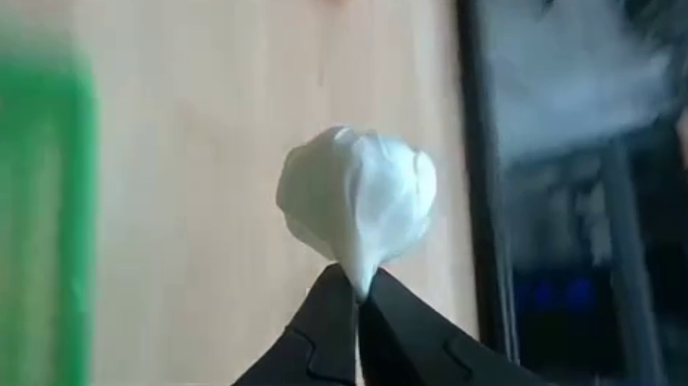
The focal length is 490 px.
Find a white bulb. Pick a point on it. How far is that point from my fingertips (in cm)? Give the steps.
Where the fingertips would meet: at (357, 284), depth ≈ 10.9 cm
White bulb: at (357, 189), depth ≈ 9.7 cm
Ahead = object depth − fingertip depth = 9.7 − 10.9 = -1.2 cm
Right of the fingertips ≈ -0.1 cm
Down from the fingertips ≈ -2.1 cm
Total distance = √(ahead² + right² + down²) = √((-1.2)² + (-0.1)² + (-2.1)²) = 2.4 cm
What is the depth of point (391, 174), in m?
0.10
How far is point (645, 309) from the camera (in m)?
1.99
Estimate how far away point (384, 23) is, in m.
0.34
